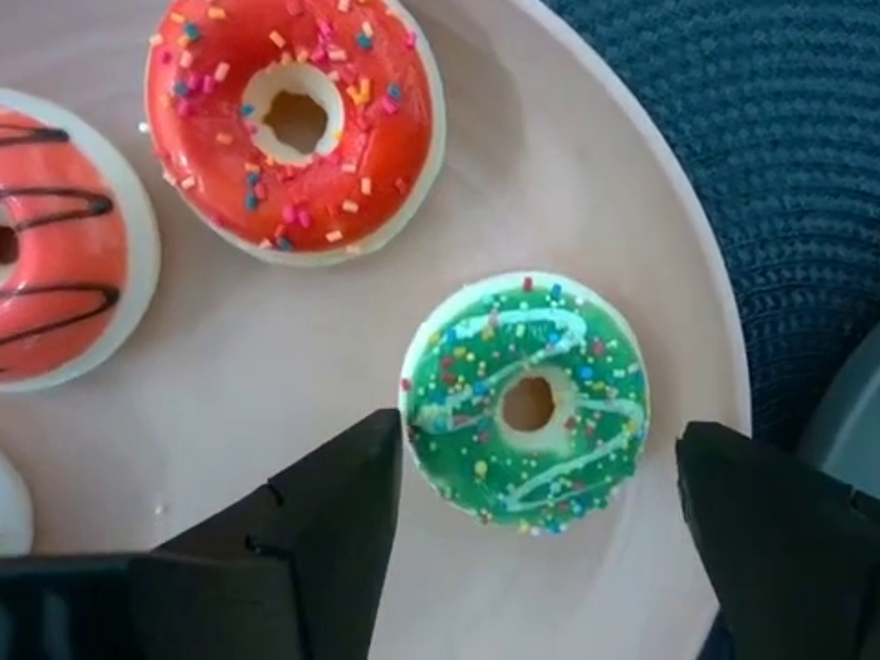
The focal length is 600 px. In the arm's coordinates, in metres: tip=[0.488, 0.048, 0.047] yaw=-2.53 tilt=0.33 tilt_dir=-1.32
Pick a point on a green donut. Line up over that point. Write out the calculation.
Green donut: pixel (527, 402)
Going straight down, the gripper lands at: (544, 436)
Offset right in the picture ≈ -0.002 m
Offset up in the picture ≈ 0.005 m
Picture right, in the arm's axes = (cos(yaw), sin(yaw)) = (cos(-2.53), sin(-2.53)) = (-0.819, -0.574)
Picture up, in the arm's axes = (-sin(yaw), cos(yaw)) = (0.574, -0.819)
Move = offset right × picture right + offset up × picture up = -0.002 × (-0.819, -0.574) + 0.005 × (0.574, -0.819) = (0.005, -0.003) m
New position = tip + move = (0.488, 0.048) + (0.005, -0.003) = (0.493, 0.045) m
Distance to move = √(0.005² + (-0.003)²) = 0.006 m
Lined up to begin with (within 0.02 m)? 0.006 < 0.02, so yes
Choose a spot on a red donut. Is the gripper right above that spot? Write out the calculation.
Red donut: pixel (292, 121)
Going straight down, the gripper lands at: (544, 436)
Offset right in the picture ≈ -0.044 m
Offset up in the picture ≈ 0.054 m
Picture right, in the arm's axes = (cos(yaw), sin(yaw)) = (cos(-2.53), sin(-2.53)) = (-0.819, -0.574)
Picture up, in the arm's axes = (-sin(yaw), cos(yaw)) = (0.574, -0.819)
Move = offset right × picture right + offset up × picture up = -0.044 × (-0.819, -0.574) + 0.054 × (0.574, -0.819) = (0.067, -0.019) m
New position = tip + move = (0.488, 0.048) + (0.067, -0.019) = (0.555, 0.029) m
Distance to move = √(0.067² + (-0.019)²) = 0.070 m
Lined up (within 0.02 m)? 0.070 ≥ 0.02, so no
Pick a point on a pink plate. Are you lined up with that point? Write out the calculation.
Pink plate: pixel (637, 239)
Going straight down, the gripper lands at: (544, 436)
Offset right in the picture ≈ 0.017 m
Offset up in the picture ≈ 0.037 m
Picture right, in the arm's axes = (cos(yaw), sin(yaw)) = (cos(-2.53), sin(-2.53)) = (-0.819, -0.574)
Picture up, in the arm's axes = (-sin(yaw), cos(yaw)) = (0.574, -0.819)
Move = offset right × picture right + offset up × picture up = 0.017 × (-0.819, -0.574) + 0.037 × (0.574, -0.819) = (0.007, -0.040) m
New position = tip + move = (0.488, 0.048) + (0.007, -0.040) = (0.495, 0.008) m
Distance to move = √(0.007² + (-0.040)²) = 0.041 m
Lined up (within 0.02 m)? 0.041 ≥ 0.02, so no
